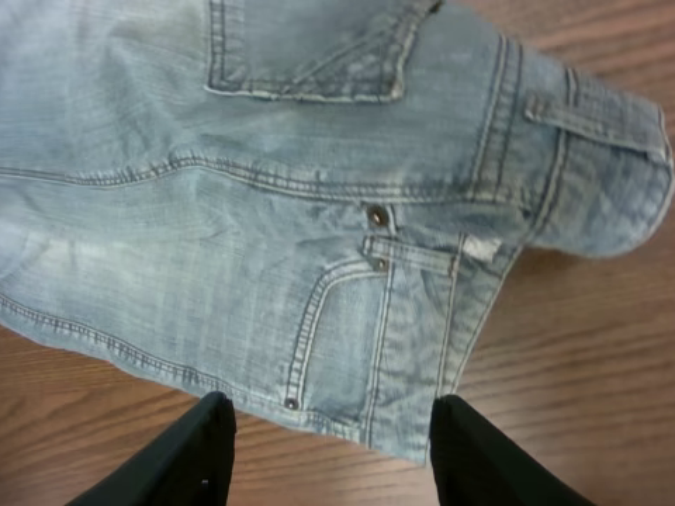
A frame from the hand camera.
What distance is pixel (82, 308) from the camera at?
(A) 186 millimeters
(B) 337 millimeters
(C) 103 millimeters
B

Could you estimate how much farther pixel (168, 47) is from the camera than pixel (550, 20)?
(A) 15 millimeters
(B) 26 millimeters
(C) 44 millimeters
C

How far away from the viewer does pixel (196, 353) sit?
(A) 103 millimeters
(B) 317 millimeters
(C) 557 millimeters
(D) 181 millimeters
B

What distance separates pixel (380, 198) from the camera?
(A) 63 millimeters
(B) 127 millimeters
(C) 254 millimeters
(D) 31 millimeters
C

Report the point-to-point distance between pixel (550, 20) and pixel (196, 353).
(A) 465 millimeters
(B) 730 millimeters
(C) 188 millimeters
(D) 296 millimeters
D

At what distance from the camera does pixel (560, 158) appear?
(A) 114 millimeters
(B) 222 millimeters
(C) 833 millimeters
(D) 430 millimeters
B

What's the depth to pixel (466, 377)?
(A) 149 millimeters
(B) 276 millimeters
B

